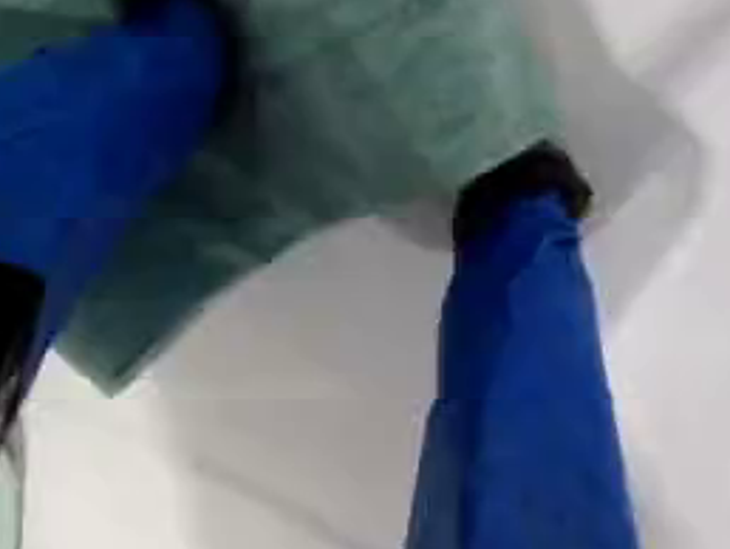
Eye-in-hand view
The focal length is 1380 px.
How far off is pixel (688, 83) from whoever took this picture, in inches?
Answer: Depth: 6.9 inches.
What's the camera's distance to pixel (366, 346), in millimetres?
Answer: Close to 235 millimetres.
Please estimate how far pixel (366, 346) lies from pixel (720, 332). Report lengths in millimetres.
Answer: Roughly 66 millimetres.
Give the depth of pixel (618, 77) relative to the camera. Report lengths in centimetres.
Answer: It's about 17.8 centimetres away.
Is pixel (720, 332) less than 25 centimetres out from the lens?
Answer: yes
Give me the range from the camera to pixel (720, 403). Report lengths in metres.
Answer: 0.200 metres or so.
